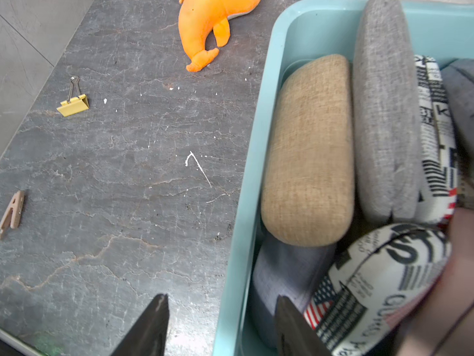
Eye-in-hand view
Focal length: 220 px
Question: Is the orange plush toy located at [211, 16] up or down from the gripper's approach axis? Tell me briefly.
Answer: Go up.

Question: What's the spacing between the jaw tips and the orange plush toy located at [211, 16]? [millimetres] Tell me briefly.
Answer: About 430 mm.

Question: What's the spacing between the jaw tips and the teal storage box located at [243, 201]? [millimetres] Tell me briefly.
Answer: About 69 mm.

